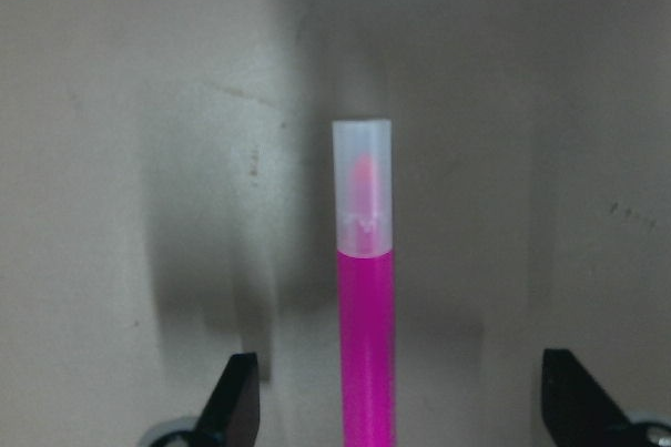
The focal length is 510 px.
Are my fingertips within 6 inches of the pen at 361,141? (Y/N)
Y
